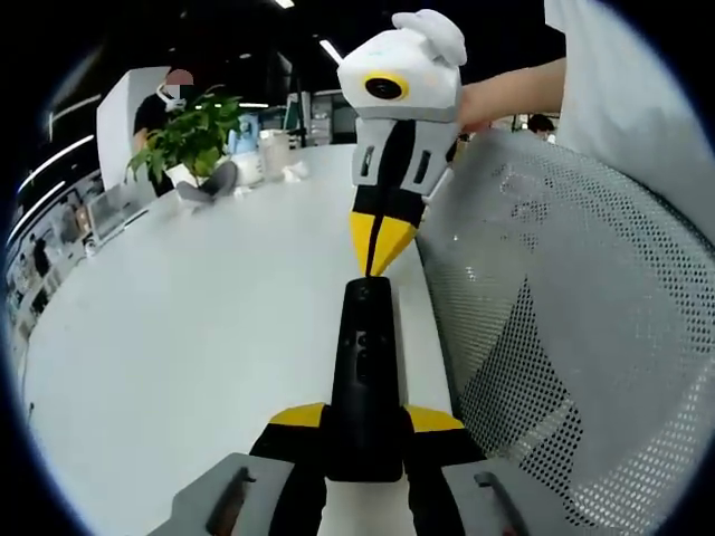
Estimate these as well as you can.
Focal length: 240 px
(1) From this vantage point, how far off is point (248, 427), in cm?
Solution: 11.3 cm
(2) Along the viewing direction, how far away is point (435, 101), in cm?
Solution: 11.0 cm
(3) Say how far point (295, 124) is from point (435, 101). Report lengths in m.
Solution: 1.810 m
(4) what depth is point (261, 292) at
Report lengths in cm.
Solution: 20.9 cm
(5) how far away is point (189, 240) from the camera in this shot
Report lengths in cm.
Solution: 31.0 cm
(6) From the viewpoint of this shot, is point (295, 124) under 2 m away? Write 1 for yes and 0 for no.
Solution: 1
